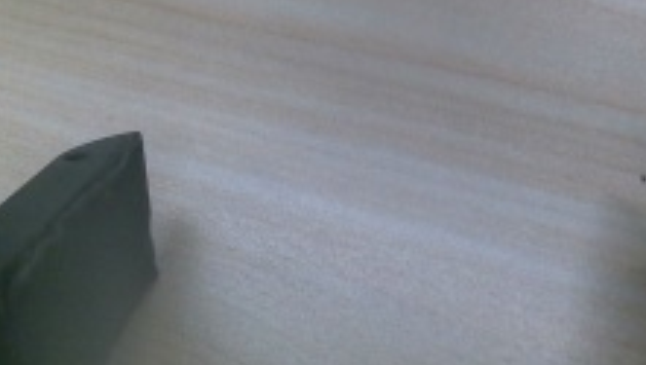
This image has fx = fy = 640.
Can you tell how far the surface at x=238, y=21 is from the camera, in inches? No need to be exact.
6in
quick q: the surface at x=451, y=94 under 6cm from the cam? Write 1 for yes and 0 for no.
0
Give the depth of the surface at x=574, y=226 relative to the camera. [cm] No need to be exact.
13cm
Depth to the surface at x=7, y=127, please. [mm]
148mm
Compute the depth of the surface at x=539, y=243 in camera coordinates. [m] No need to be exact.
0.13m
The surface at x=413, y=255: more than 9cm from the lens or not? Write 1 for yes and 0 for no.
1
